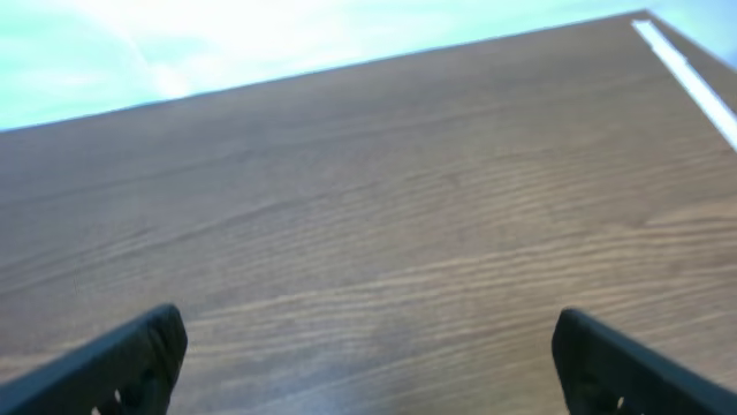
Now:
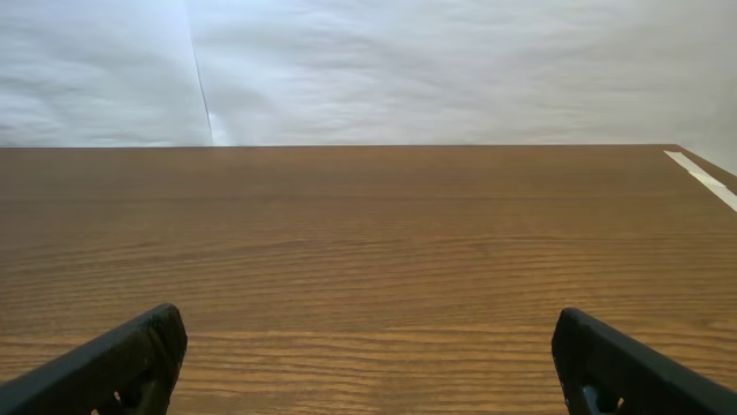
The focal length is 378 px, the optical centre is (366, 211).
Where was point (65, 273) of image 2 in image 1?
[83, 276]
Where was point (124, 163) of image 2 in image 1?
[86, 139]
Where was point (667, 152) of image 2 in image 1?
[635, 23]
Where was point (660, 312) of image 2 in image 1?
[606, 219]
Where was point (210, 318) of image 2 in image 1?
[225, 295]
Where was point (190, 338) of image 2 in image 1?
[215, 316]
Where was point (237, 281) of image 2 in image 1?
[239, 254]
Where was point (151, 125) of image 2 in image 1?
[97, 90]
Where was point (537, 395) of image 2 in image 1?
[502, 314]
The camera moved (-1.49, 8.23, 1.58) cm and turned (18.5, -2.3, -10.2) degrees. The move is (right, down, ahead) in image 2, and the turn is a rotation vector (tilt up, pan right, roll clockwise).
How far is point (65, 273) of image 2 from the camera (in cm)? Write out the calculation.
Match in image 1: (83, 276)
Lens distortion: small
With the camera's turn undone = (83, 276) rotated by (-18.5, 2.3, 10.2) degrees = (63, 353)
Parallax in y = 353 − 273 = 80 px
Pixels from centre = 353 − 211 = 142 px
Depth = (focal length × move down − pixels from centre × move ahead) / parallax = (378 × 8.23 − 142 × 1.58) / 80 = (3110.94 − 224.36) / 80 = 2886.58 / 80 = 36.1 cm
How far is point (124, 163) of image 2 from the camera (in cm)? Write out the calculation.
Match in image 1: (86, 139)
Lens distortion: small
With the camera's turn undone = (86, 139) rotated by (-18.5, 2.3, 10.2) degrees = (122, 217)
Parallax in y = 217 − 163 = 54 px
Pixels from centre = 217 − 211 = 6 px
Depth = (focal length × move down − pixels from centre × move ahead) / parallax = (378 × 8.23 − 6 × 1.58) / 54 = (3110.94 − 9.48) / 54 = 3101.46 / 54 = 57.4 cm
